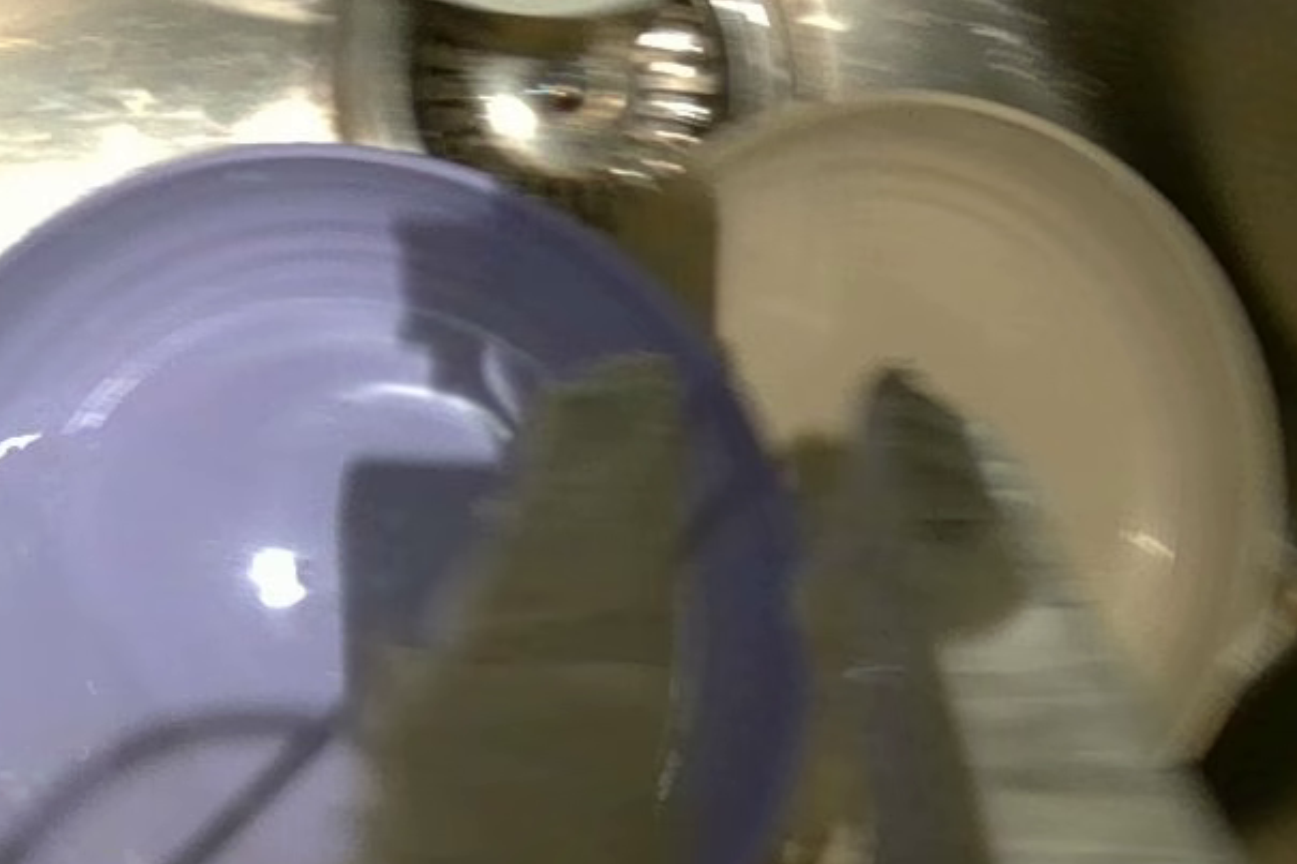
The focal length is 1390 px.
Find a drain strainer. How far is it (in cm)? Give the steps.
Pixel: (575, 106)
Edges: (342, 106), (785, 77)
Apparent span = √((785 - 342)² + (106 - 77)²) = 444 px
True span ≈ 10.1 cm
Depth = focal length × true span / apparent span = 1390 × 10.1 / 444 = 31.6 cm
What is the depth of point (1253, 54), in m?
0.334
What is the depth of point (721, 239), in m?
0.318
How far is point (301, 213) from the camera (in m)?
0.262
